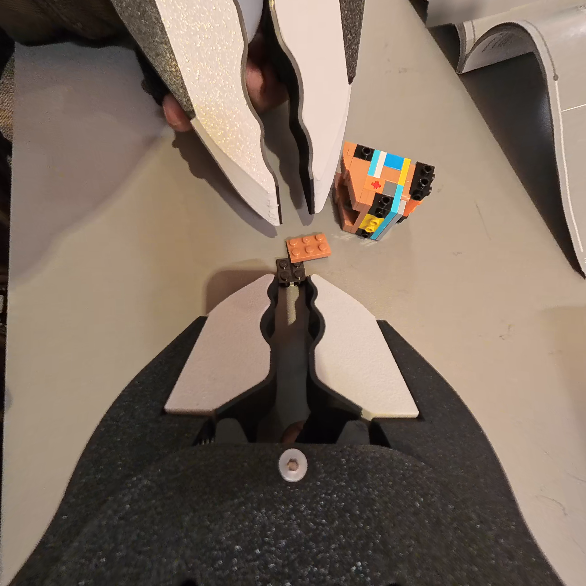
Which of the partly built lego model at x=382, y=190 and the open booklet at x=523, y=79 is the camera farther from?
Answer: the open booklet
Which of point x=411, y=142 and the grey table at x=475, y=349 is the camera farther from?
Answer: point x=411, y=142
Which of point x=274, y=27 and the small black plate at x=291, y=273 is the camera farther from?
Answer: the small black plate at x=291, y=273
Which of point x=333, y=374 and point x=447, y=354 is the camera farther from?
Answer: point x=447, y=354
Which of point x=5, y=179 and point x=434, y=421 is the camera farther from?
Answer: point x=5, y=179
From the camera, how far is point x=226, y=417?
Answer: 0.064m
